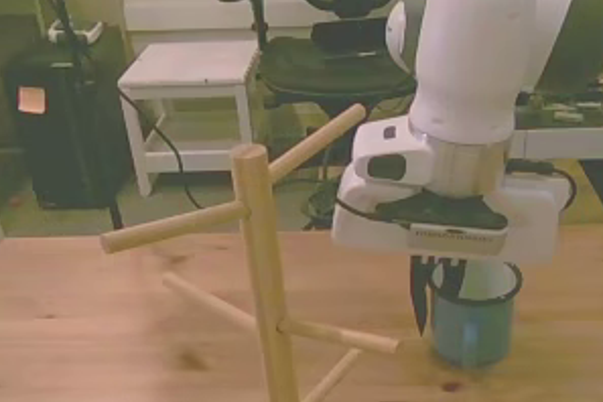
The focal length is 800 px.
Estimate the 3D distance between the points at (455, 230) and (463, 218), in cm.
1.4
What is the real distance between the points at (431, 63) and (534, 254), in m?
0.20
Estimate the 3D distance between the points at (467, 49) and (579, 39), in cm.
12.9
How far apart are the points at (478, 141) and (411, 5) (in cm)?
12.8
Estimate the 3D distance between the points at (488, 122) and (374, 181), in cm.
10.6
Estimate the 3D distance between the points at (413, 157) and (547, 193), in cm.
12.5
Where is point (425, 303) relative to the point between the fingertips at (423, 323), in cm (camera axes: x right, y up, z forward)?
0.0, 2.1, -2.8
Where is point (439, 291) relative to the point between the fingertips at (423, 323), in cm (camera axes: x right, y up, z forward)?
1.2, 3.2, -3.7
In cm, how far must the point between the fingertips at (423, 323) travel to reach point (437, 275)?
6.8
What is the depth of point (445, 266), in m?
0.73
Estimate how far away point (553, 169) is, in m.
0.68
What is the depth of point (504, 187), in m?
0.68
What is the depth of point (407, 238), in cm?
70.7
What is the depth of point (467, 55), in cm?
58.3
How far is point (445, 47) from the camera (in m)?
0.59
